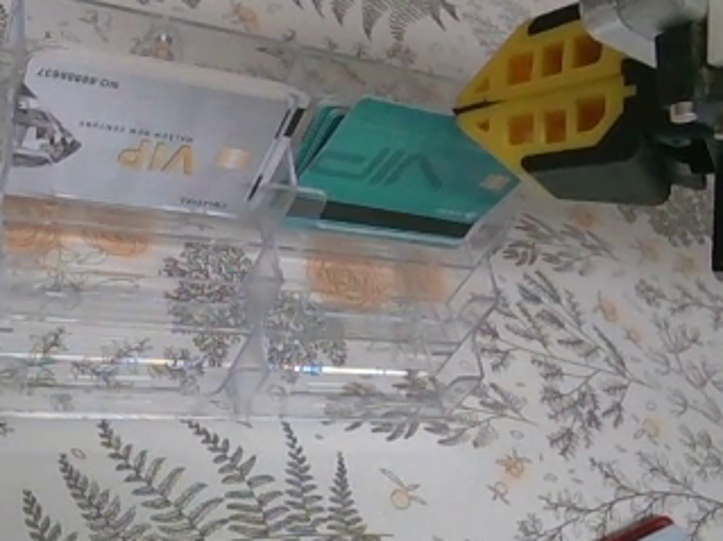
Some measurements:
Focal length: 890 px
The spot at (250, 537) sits 12.2 in from the camera.
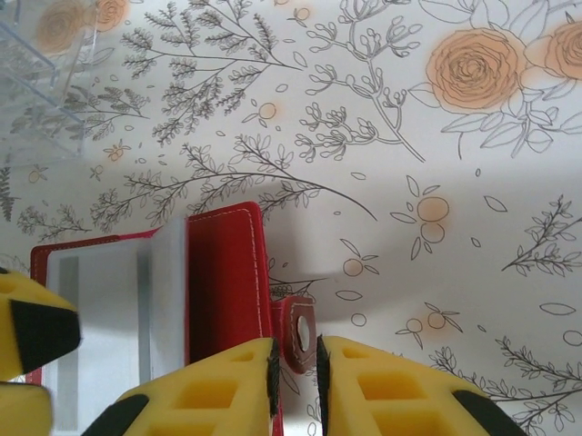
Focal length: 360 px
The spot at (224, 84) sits 7.5 in from the camera.
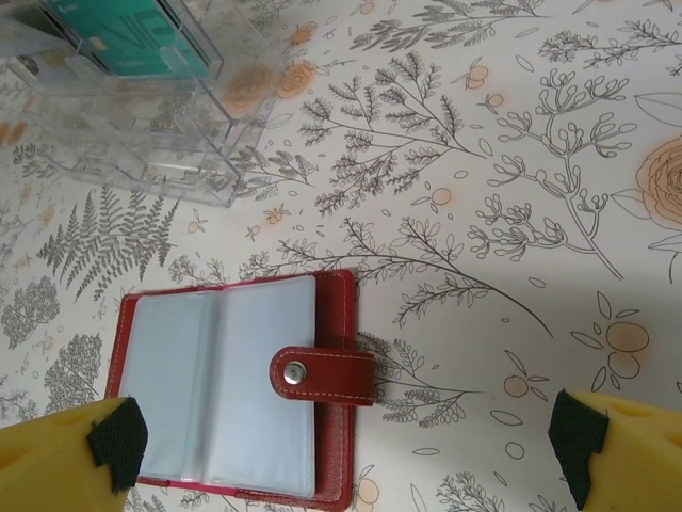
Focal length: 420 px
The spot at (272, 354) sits 7.8 in from the camera.
